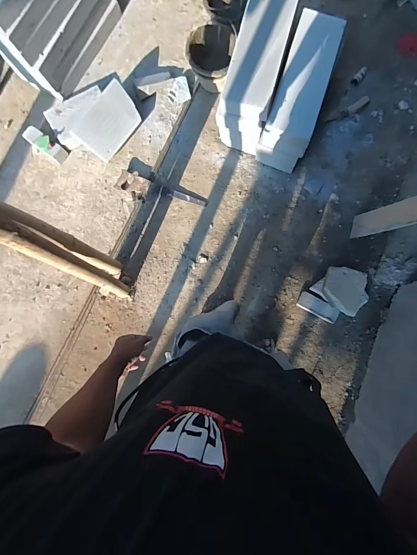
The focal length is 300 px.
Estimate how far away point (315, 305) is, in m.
1.427
